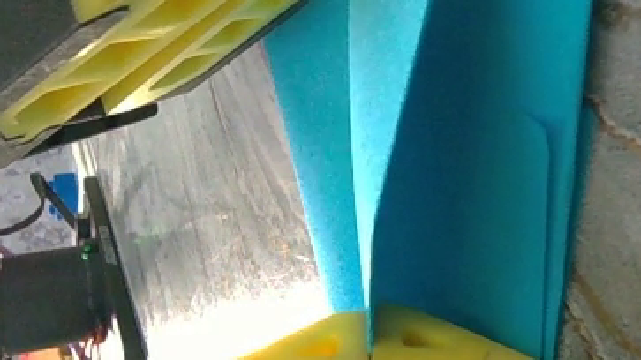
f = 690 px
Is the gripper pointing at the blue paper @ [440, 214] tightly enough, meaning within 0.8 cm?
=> no
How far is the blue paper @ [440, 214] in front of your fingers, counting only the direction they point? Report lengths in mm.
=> roughly 7 mm
